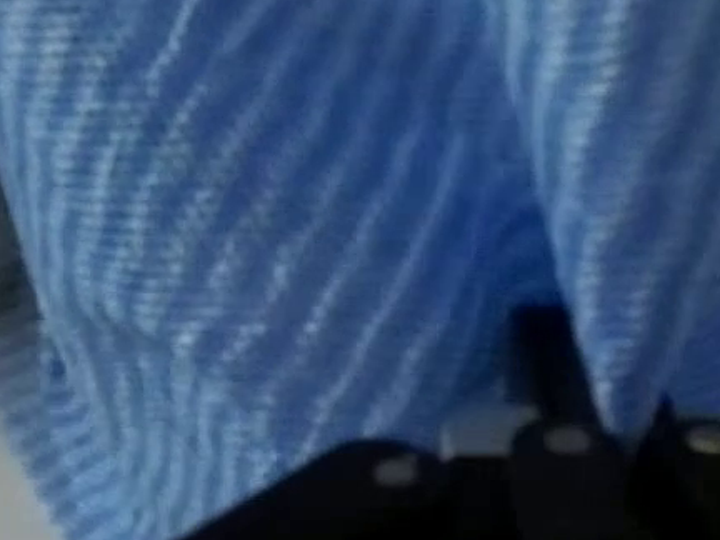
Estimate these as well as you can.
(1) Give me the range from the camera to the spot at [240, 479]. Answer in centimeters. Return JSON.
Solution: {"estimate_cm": 17.6}
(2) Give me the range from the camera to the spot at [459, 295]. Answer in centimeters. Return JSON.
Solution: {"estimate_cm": 16.5}
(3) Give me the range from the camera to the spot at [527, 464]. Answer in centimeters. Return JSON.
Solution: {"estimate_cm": 12.4}
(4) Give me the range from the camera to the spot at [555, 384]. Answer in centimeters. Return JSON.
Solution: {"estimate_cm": 14.5}
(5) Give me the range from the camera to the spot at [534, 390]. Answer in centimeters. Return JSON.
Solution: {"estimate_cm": 14.7}
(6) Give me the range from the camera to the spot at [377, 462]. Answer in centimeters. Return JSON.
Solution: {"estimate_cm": 12.0}
